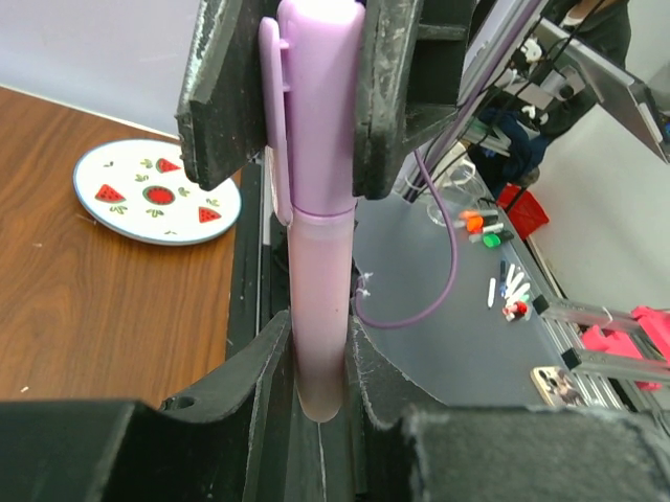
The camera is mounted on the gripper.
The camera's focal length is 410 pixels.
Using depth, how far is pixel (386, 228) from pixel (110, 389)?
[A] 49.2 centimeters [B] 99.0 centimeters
[A] 49.2 centimeters
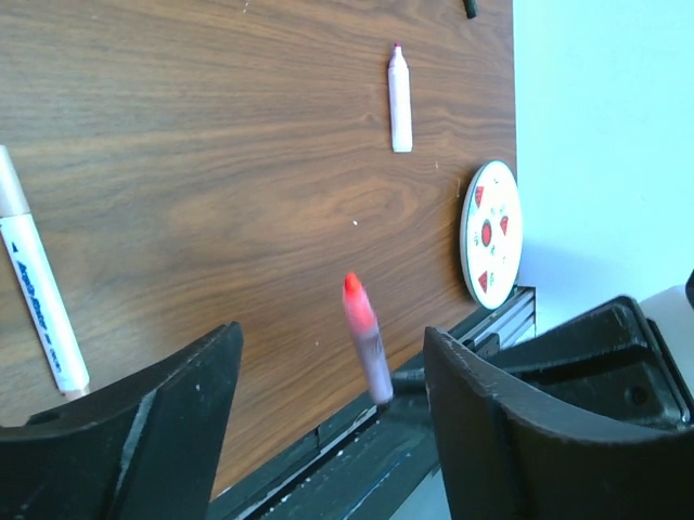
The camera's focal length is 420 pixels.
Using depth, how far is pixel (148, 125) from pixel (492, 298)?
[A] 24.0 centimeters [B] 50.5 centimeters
[B] 50.5 centimeters
